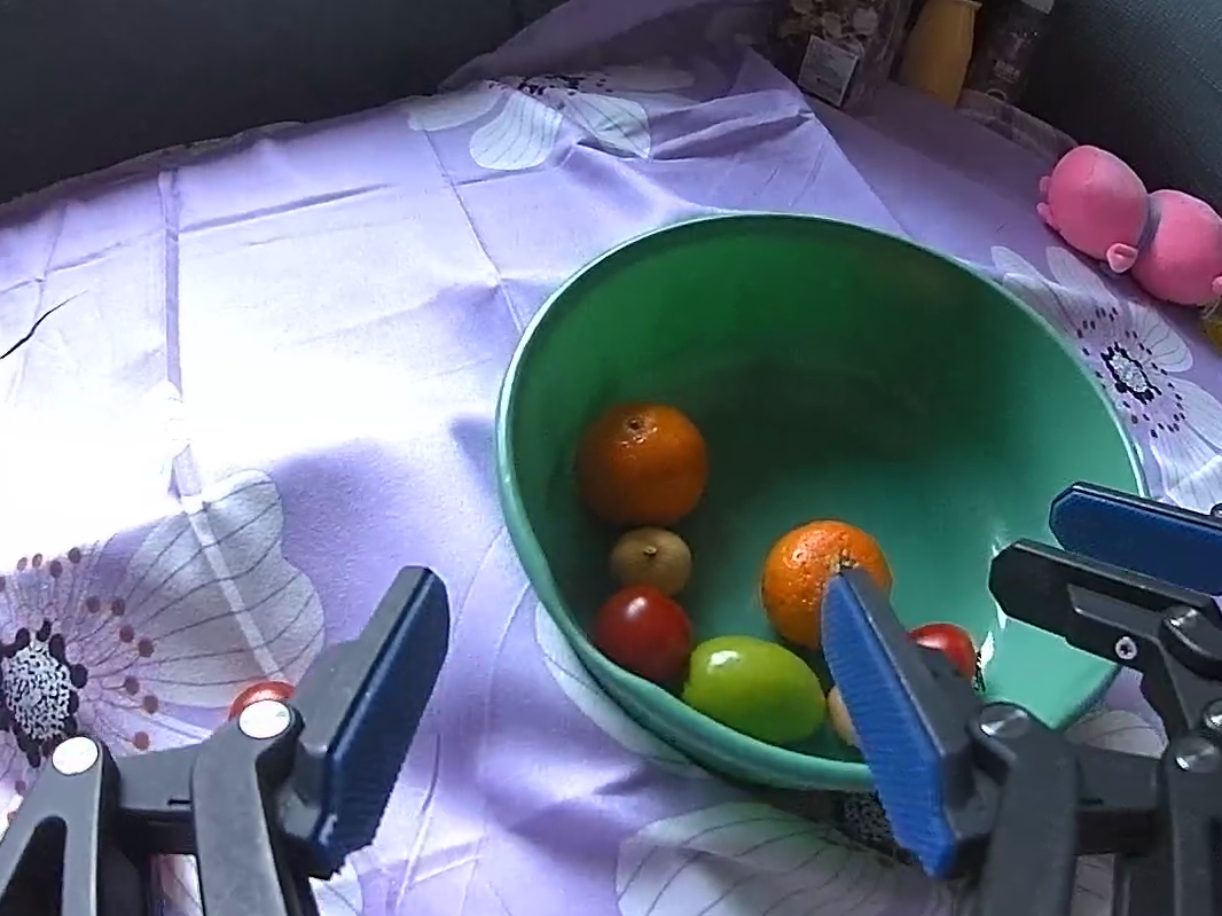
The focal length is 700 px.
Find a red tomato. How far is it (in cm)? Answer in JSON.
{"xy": [644, 633], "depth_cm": 19.8}
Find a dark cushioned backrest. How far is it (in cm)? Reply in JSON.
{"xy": [205, 1], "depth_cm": 37.3}
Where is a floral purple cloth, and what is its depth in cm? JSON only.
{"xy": [135, 446], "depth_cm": 22.0}
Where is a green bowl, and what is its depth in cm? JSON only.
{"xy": [855, 380], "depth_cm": 28.9}
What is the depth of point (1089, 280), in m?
0.45
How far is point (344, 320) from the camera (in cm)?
30.3
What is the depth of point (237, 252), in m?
0.33
